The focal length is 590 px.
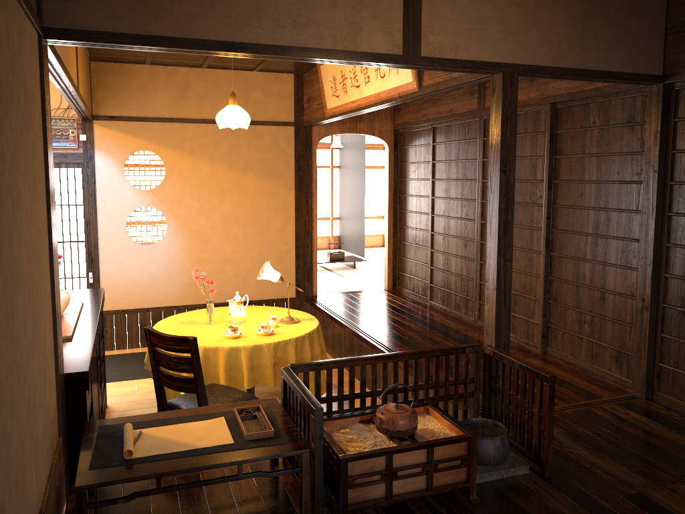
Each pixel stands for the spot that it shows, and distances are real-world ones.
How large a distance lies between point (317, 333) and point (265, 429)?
2065mm

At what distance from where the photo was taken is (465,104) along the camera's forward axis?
574 centimetres

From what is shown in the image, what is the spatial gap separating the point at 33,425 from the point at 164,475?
0.51m

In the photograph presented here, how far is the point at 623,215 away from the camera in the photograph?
404 cm

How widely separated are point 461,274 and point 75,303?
3.56 meters

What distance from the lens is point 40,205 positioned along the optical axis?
2.29 metres

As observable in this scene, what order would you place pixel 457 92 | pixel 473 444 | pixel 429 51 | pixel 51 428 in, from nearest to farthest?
pixel 51 428 < pixel 473 444 < pixel 429 51 < pixel 457 92

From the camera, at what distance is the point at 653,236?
12.2ft

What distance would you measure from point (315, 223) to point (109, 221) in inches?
89.7

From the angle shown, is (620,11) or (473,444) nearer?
(473,444)

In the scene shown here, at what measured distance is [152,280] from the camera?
21.2 feet

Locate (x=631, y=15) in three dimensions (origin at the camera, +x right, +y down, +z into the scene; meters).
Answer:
(1.71, -1.33, 3.50)

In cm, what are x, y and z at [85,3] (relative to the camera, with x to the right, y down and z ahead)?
(-109, -100, 251)

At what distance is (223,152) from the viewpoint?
6587mm

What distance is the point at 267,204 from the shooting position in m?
6.82

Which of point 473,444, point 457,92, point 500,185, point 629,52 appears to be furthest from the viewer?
point 457,92

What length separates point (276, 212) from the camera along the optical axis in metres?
6.86

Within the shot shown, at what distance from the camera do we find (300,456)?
241 centimetres

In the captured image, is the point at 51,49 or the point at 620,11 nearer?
the point at 51,49

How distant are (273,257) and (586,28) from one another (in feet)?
14.4

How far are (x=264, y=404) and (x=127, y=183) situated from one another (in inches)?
163

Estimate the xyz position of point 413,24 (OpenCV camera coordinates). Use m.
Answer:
(0.36, -1.10, 3.03)

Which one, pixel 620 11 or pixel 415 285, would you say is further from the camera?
pixel 415 285
